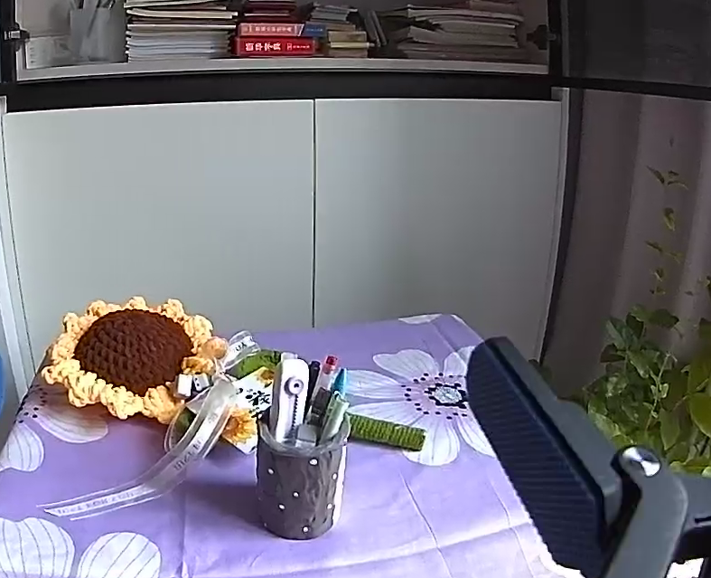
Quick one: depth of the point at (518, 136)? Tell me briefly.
1.030 metres.
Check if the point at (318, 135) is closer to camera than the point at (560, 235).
Yes.
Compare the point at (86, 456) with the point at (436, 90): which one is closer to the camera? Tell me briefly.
The point at (86, 456), I think.
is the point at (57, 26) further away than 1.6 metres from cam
No.
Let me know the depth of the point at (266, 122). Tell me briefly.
0.869 metres.
